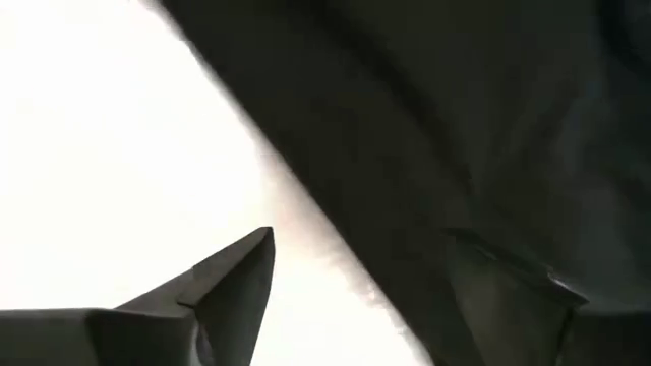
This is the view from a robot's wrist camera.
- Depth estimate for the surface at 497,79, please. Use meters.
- 0.175 m.
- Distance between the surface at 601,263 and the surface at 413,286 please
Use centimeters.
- 11.8 cm.
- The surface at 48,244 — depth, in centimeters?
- 14.4 cm.
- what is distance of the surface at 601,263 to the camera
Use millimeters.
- 198 mm.
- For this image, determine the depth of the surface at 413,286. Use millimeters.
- 188 mm.
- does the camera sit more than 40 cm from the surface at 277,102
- No.
